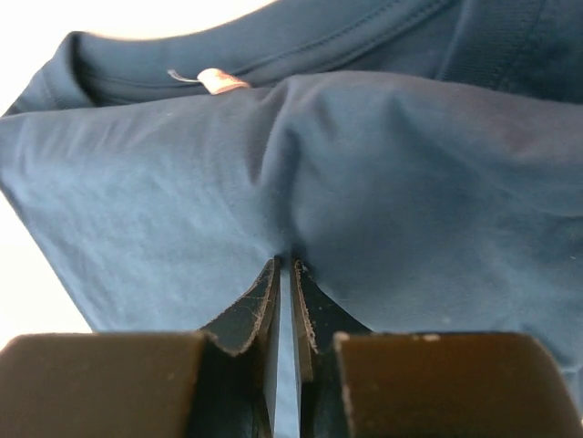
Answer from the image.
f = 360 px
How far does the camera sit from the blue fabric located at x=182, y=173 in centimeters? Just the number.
14.6
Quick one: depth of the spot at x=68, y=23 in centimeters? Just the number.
16.2
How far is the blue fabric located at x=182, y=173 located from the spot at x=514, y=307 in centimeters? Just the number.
13.6
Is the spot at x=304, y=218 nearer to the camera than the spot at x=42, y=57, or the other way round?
spot at x=304, y=218
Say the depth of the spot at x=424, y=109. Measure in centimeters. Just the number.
10.7
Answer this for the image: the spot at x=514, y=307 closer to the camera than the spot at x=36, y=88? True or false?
true
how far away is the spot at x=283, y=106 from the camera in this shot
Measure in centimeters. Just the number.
12.6
